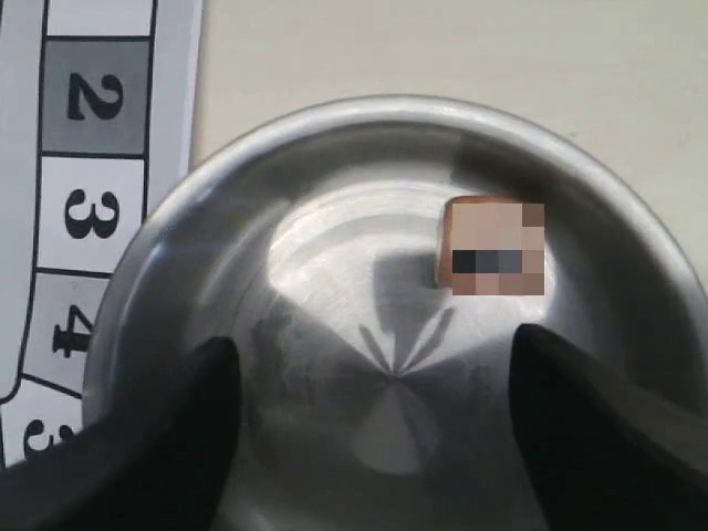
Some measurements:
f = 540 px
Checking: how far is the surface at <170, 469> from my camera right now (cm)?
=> 8.4
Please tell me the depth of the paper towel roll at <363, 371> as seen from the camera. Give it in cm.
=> no paper towel roll in view
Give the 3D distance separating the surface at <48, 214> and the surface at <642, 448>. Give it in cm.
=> 21.5
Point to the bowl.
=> <332, 116>
